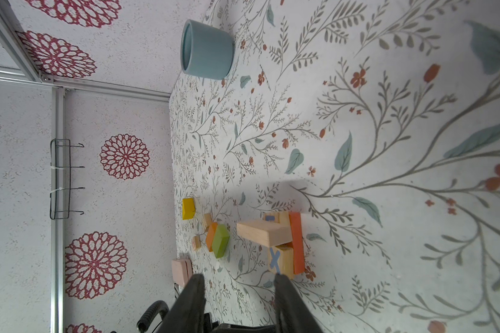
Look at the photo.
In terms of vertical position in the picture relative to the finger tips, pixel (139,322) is further down.
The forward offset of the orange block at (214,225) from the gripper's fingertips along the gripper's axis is 27.2cm.
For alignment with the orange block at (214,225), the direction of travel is left.
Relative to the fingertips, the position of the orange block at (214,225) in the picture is higher.
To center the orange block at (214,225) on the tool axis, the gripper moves 5.0cm to the left and 20.1cm down.
